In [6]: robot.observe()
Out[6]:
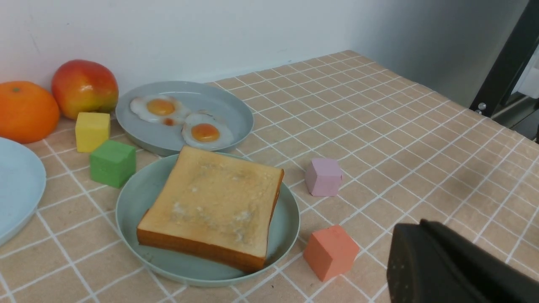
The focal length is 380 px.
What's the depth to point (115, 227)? 37.6 centimeters
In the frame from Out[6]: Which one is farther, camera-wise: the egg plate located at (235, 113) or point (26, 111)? The egg plate located at (235, 113)
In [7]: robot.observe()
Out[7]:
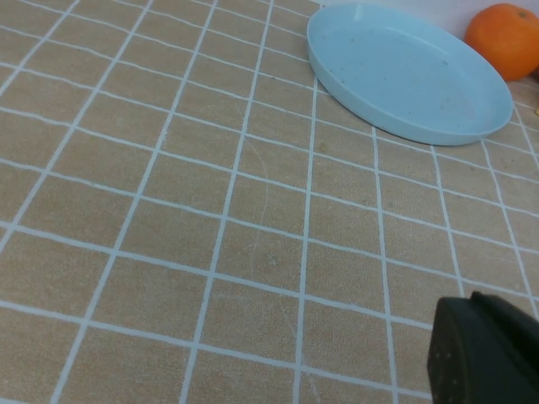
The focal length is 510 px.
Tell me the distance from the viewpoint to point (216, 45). 40.7 centimeters
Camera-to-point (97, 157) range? 28.9 centimeters
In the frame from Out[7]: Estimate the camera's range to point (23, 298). 22.1 centimeters
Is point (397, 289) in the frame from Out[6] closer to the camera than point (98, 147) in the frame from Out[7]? Yes
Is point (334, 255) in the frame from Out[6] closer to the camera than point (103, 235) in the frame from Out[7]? No
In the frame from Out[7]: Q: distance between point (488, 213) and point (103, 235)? 25.7 centimeters
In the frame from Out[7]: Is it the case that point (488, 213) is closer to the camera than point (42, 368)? No
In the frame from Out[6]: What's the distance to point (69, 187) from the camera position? 40.7 centimeters
